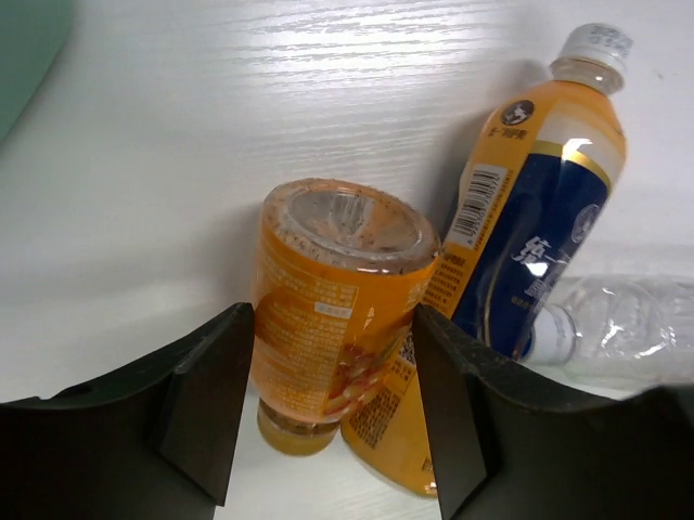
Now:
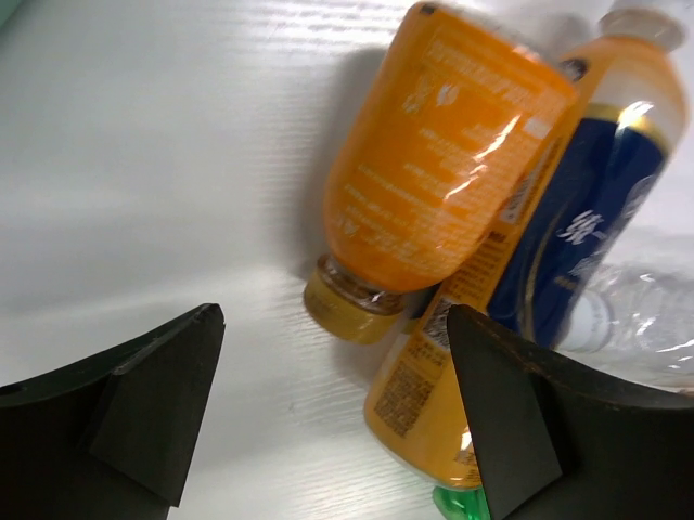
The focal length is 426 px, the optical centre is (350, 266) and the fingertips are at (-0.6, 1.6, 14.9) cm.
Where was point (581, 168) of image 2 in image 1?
[530, 198]
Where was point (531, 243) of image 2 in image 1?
[488, 265]
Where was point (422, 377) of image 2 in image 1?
[391, 391]
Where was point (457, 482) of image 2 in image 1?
[428, 490]
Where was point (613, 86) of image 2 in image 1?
[555, 125]
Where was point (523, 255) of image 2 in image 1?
[480, 276]
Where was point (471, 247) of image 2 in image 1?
[435, 267]
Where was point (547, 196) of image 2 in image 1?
[500, 223]
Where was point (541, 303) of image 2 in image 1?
[499, 321]
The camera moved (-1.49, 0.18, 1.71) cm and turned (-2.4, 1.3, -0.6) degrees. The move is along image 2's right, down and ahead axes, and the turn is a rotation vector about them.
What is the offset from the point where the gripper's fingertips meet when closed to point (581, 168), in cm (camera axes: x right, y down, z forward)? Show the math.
Same point in image 1: (530, 198)
Lens distortion: small
With the camera's turn undone = (530, 198) rotated by (2.4, -1.3, 0.6) degrees = (521, 182)
Shift in x = 521 - 581 = -60 px
Pixels from centre = 521 - 350 = 171 px
Depth = (focal length * move right - pixels from centre * move ahead) / shift = (426 * (-1.49) - 171 * 1.71) / (-60) = (-634.74 - 292.41) / (-60) = -927.15 / (-60) = 15.5 cm
Right of the camera ≈ 8.6 cm
Down from the camera ≈ -3.6 cm
Offset = (right, down, depth) - fingertips = (8.6, -3.6, 15.5) - (-0.6, 1.6, 14.9) = (9.2, -5.2, 0.6) cm
If I closed now, would that point be between the fingertips? no
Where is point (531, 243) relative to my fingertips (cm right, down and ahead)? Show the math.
Same point in image 1: (488, 265)
Lens distortion: small
With the camera's turn undone = (488, 265) rotated by (2.4, -1.3, 0.6) degrees = (478, 249)
Shift in x = 478 - 531 = -53 px
Pixels from centre = 478 - 350 = 128 px
Depth = (focal length * move right - pixels from centre * move ahead) / shift = (426 * (-1.49) - 128 * 1.71) / (-53) = (-634.74 - 218.88) / (-53) = -853.62 / (-53) = 16.1 cm
Right of the camera = (x - centre x) * depth / focal length = (531 - 350) * 16.1 / 426 = 6.8 cm
Down from the camera = (y - centre y) * depth / focal length = (243 - 266) * 16.1 / 426 = -0.9 cm
Offset = (right, down, depth) - fingertips = (6.8, -0.9, 16.1) - (-0.6, 1.6, 14.9) = (7.4, -2.5, 1.2) cm
If I closed now, would that point be between the fingertips? no
